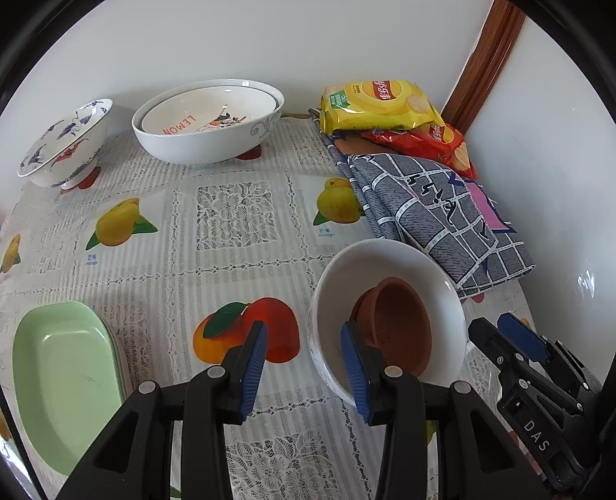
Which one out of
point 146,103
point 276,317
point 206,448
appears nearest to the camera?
point 206,448

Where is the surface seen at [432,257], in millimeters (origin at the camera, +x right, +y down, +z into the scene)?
(110, -9, 182)

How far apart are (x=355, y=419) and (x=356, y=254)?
129 millimetres

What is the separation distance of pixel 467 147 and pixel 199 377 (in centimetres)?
65.2

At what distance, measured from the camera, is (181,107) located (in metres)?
0.258

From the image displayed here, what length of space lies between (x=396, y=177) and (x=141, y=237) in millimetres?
279

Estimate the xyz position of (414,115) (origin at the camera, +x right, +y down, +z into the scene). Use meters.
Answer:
(0.155, -0.216, 0.257)

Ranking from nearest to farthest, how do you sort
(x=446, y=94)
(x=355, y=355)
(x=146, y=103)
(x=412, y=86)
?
1. (x=355, y=355)
2. (x=146, y=103)
3. (x=412, y=86)
4. (x=446, y=94)

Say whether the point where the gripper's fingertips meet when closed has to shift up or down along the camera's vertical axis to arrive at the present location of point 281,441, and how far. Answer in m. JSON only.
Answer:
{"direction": "down", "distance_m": 0.093}

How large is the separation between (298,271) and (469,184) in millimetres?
303

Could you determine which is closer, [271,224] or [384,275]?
[384,275]

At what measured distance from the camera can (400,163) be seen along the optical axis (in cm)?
25.3

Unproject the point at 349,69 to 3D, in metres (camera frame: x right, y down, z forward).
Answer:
(0.082, -0.361, 0.312)

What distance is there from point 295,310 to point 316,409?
8.2 centimetres

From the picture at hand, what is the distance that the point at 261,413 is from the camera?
0.147 metres

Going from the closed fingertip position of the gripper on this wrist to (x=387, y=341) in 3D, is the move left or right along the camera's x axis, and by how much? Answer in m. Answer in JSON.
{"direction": "right", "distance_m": 0.057}

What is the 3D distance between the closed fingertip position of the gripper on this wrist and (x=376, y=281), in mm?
75

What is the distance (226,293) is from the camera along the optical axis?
0.610ft

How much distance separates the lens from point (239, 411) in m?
0.065

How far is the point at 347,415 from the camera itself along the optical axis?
156 mm

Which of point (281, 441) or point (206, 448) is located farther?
point (281, 441)

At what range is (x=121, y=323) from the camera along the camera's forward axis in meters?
0.152

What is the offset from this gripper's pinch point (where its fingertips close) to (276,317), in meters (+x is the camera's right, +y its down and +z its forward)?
(-0.022, 0.004, 0.054)

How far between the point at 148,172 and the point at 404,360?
1.103 feet

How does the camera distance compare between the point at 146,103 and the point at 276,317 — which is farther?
the point at 146,103

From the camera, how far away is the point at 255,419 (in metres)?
0.144

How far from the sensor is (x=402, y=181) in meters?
0.244
